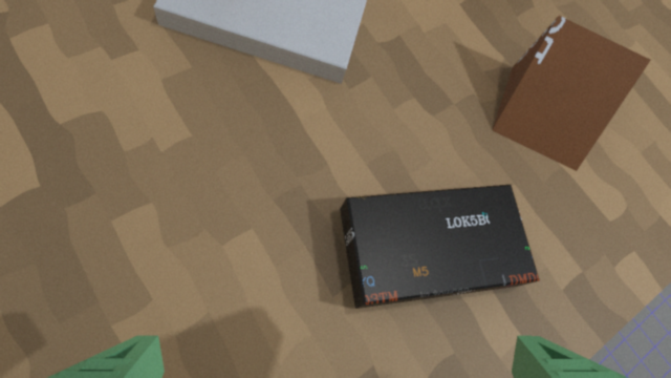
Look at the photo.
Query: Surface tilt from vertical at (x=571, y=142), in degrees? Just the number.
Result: 49
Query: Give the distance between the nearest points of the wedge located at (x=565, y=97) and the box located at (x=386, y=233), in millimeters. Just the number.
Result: 29
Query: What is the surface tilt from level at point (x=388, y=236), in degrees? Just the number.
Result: 0
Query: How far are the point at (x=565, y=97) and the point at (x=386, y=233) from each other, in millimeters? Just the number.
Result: 99
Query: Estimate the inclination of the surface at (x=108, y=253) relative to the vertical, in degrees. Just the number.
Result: 90
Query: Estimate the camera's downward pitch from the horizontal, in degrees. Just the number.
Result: 67
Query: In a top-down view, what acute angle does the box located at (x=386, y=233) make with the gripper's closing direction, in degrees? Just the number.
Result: 8
